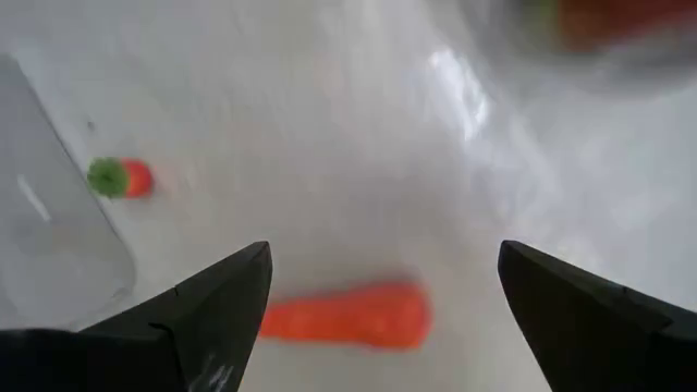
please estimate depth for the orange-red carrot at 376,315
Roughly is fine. 219 millimetres.
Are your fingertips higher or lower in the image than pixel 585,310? Higher.
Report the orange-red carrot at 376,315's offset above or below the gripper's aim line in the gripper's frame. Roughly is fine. Down: 90 millimetres.
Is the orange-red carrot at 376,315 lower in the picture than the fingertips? Yes.
